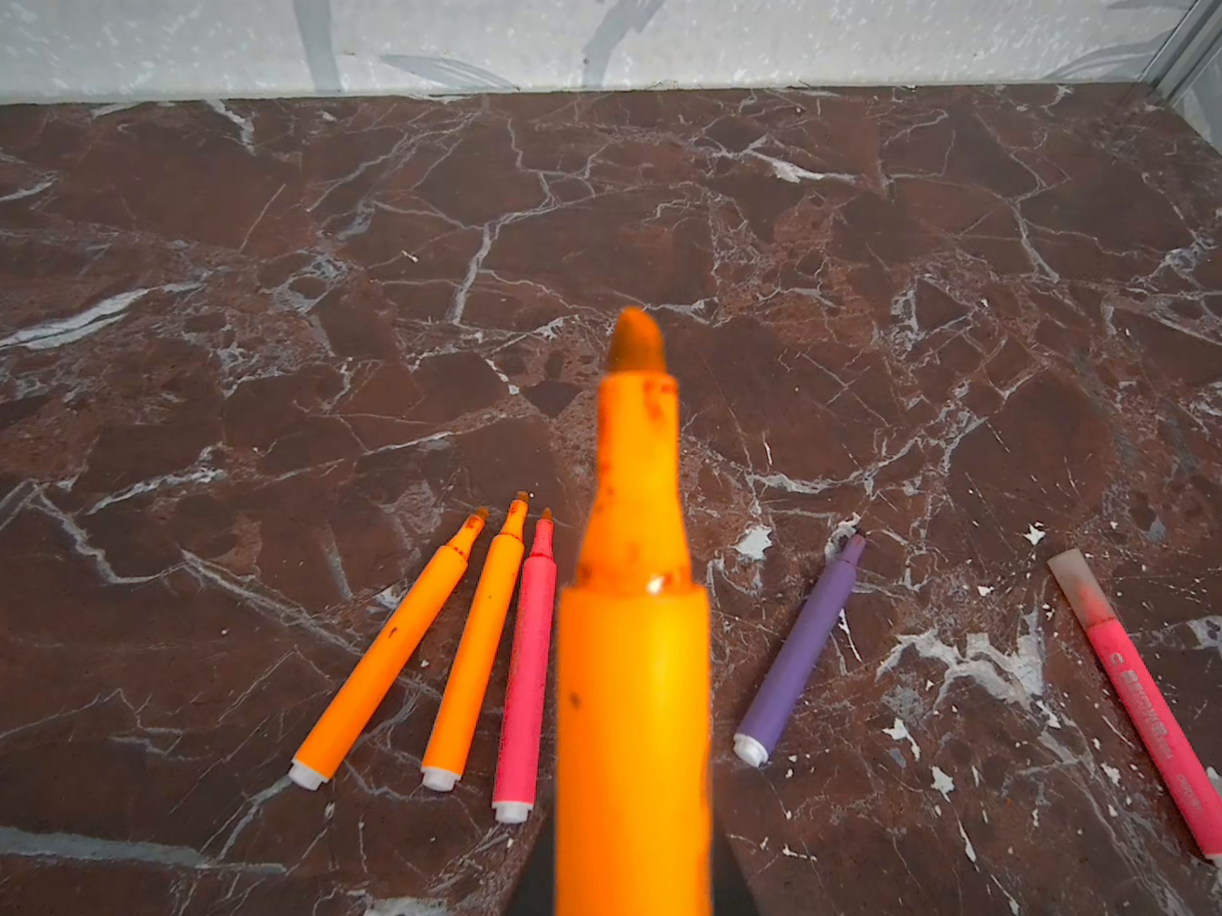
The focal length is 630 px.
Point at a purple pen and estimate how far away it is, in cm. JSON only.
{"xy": [761, 730], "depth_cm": 25.8}
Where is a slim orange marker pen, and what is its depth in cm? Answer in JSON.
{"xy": [448, 746], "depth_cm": 23.9}
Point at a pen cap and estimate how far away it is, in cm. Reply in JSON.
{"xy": [1072, 574], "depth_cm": 31.9}
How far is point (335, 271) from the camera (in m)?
0.367
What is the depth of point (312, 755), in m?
0.232
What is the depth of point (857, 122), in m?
0.518
